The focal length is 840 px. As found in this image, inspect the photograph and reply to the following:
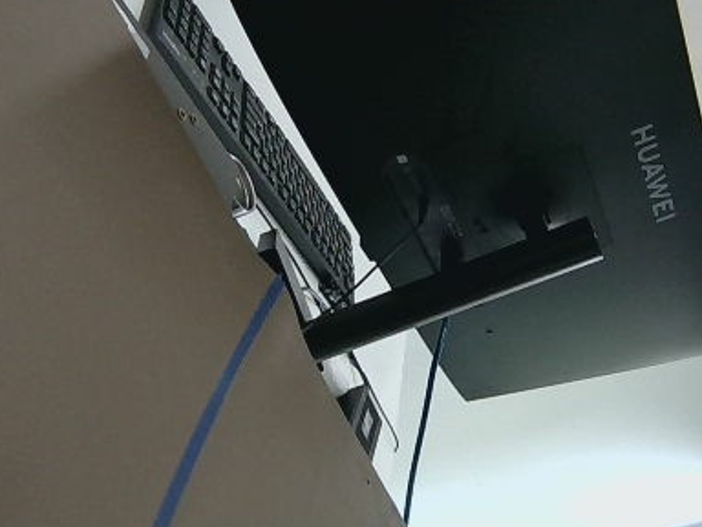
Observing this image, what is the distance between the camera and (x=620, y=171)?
70.2cm

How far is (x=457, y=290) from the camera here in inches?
27.49

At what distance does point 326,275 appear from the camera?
1.033 meters

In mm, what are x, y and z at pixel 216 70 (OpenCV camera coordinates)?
(-141, -204, 910)

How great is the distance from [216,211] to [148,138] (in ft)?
0.247

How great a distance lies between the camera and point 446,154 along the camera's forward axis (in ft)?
2.325

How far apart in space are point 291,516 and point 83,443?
192 millimetres

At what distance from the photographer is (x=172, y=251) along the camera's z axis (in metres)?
0.511

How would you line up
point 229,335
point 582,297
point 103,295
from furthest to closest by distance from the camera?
point 582,297 > point 229,335 > point 103,295

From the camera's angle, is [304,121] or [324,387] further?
[304,121]

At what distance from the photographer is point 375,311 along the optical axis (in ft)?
2.360

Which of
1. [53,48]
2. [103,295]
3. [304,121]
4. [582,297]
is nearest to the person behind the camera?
[103,295]

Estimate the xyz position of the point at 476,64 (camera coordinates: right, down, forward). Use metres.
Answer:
(0.097, -0.154, 0.655)

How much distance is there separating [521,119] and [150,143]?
0.302 meters

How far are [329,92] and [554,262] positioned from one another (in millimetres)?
227

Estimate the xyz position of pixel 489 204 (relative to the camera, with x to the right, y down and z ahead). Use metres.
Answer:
(0.121, -0.052, 0.738)

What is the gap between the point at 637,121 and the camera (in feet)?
2.203

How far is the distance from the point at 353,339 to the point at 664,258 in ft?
0.979

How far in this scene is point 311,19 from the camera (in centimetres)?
64.8

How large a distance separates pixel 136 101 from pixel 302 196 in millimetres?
498

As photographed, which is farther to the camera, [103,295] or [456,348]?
[456,348]

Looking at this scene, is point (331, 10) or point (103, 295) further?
point (331, 10)

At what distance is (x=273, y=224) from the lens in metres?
0.961
